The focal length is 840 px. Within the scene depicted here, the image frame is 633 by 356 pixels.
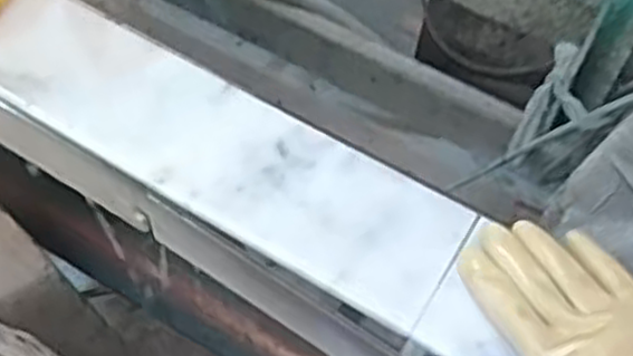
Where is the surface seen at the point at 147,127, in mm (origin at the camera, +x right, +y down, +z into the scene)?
(-117, -35, 584)

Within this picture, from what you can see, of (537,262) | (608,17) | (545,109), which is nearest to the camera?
(537,262)

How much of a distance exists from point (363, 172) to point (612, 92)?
0.567 meters

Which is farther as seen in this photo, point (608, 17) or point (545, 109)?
point (545, 109)

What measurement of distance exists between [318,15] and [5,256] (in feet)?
2.875

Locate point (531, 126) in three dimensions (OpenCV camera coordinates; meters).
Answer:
(0.274, -0.065, 1.077)

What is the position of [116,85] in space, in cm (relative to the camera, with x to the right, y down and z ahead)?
(-14.2, -6.6, 59.8)

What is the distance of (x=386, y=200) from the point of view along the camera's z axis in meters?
0.560

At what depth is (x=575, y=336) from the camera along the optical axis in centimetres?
50.2

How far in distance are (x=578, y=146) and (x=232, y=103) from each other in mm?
618

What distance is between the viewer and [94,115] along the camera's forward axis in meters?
0.586

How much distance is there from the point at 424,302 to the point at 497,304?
44mm

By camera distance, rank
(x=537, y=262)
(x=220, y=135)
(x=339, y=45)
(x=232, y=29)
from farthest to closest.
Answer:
(x=232, y=29) → (x=339, y=45) → (x=220, y=135) → (x=537, y=262)

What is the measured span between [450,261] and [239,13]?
108.5 cm

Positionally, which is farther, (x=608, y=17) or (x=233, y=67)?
(x=233, y=67)

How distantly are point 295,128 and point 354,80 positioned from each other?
2.917 feet

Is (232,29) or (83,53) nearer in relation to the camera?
(83,53)

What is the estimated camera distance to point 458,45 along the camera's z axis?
5.300 ft

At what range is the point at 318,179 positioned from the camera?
57.1cm

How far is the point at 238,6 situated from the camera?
1.536 meters

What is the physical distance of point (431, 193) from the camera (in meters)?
0.566

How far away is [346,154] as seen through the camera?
57.9cm

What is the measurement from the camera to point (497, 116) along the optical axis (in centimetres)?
136.7
